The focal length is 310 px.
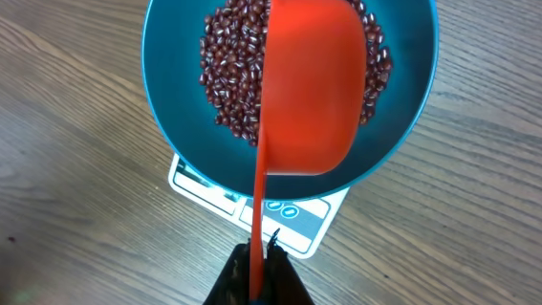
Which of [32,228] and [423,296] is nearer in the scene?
[423,296]

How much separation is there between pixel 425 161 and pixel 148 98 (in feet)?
0.708

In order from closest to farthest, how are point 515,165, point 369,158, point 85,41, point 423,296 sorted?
point 369,158 < point 515,165 < point 423,296 < point 85,41

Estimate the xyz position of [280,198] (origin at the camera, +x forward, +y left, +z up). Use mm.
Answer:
(178, -5, -26)

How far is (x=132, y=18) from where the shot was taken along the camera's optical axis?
301 millimetres

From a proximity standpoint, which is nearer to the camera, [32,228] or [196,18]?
[196,18]

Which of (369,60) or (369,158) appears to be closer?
(369,158)

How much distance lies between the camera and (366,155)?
0.183m

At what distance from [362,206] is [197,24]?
198 mm

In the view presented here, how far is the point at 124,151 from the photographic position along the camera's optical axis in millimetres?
322

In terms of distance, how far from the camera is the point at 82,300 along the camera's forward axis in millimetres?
365

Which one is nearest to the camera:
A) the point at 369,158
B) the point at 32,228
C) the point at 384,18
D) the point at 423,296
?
the point at 369,158

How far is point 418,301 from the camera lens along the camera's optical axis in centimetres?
27.0

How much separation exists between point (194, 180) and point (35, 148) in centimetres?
21.4

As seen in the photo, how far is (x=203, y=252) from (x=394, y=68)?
245 millimetres

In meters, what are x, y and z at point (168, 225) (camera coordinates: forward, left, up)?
(0.321, 0.106, -0.075)

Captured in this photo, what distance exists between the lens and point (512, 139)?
0.237 m

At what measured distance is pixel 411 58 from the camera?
179 millimetres

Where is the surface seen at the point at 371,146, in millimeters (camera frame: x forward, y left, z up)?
(187, -60, 4)

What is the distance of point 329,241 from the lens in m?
0.282

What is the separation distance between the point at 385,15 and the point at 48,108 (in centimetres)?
35.6

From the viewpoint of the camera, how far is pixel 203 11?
217 millimetres

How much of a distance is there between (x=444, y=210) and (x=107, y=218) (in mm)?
335
